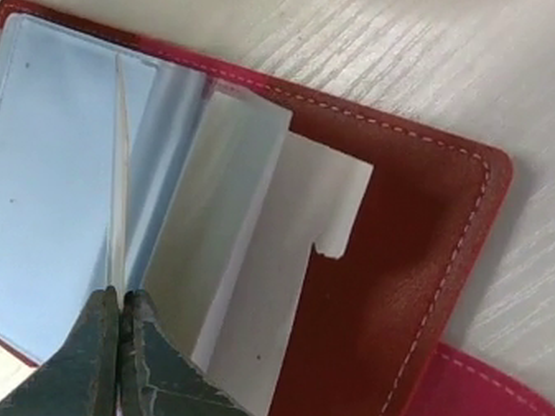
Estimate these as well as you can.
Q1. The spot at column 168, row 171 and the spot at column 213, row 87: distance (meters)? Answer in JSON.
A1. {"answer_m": 0.024}

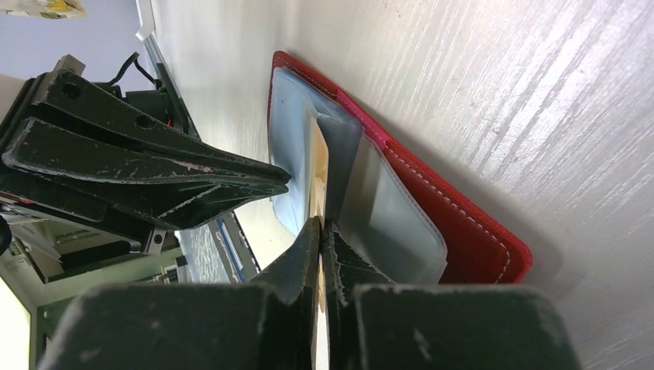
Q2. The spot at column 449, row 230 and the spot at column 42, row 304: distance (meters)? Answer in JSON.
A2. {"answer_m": 5.320}

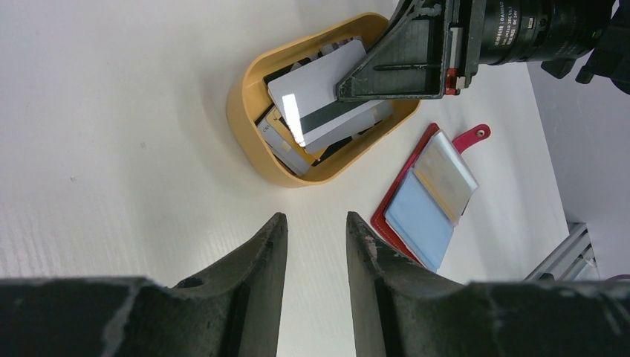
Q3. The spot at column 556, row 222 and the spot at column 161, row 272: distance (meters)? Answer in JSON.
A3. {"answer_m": 0.615}

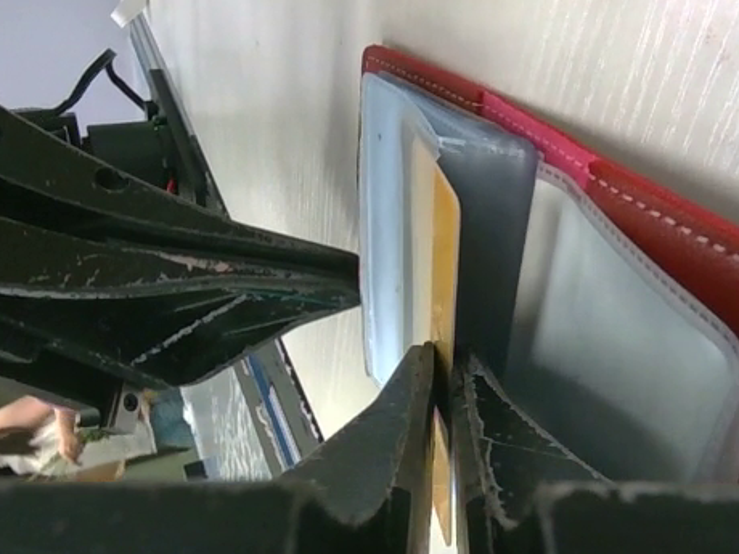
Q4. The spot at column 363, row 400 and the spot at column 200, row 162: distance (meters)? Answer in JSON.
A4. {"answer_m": 0.306}

